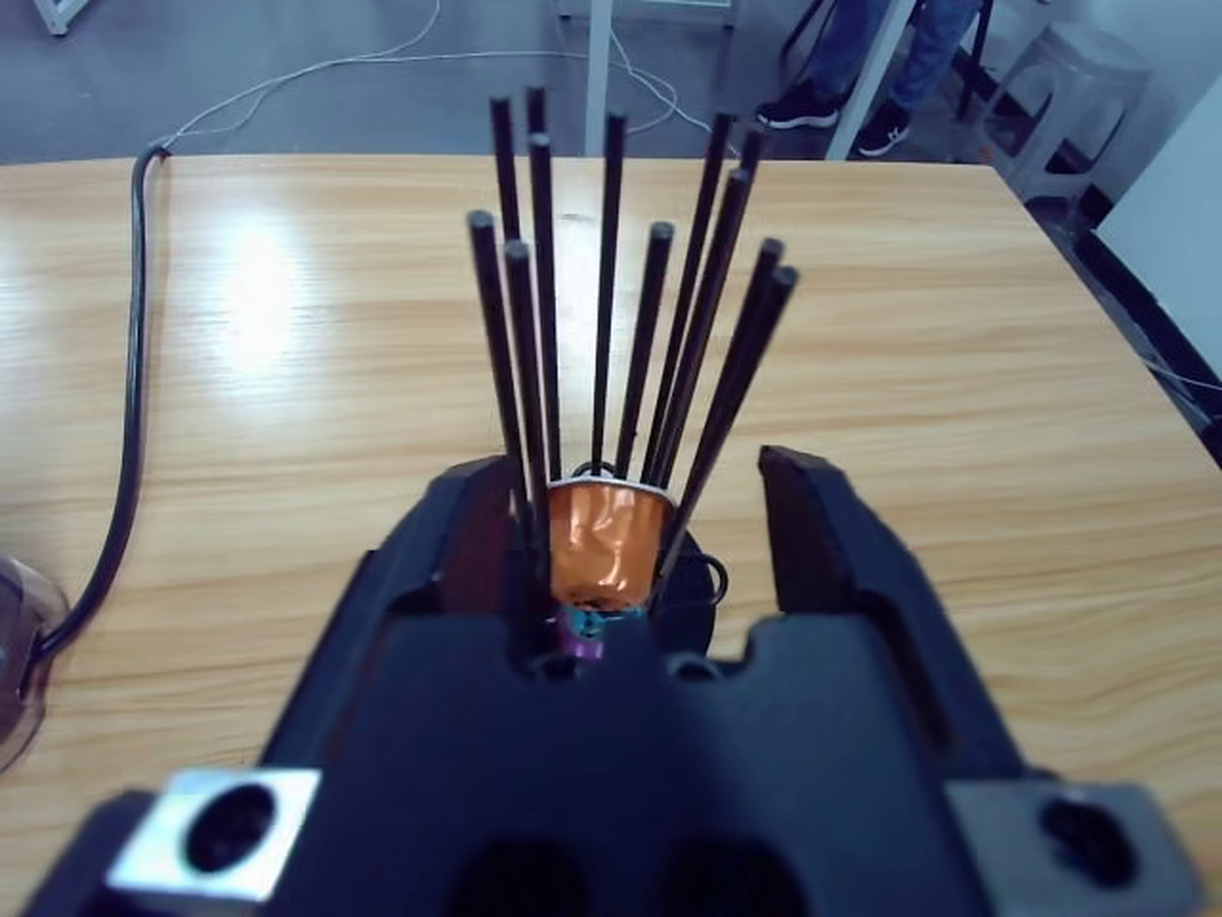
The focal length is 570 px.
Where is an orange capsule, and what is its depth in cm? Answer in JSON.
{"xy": [610, 543], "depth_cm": 11.7}
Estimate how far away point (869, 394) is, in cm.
34.4
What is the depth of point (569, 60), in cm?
208.5
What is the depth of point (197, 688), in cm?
22.2
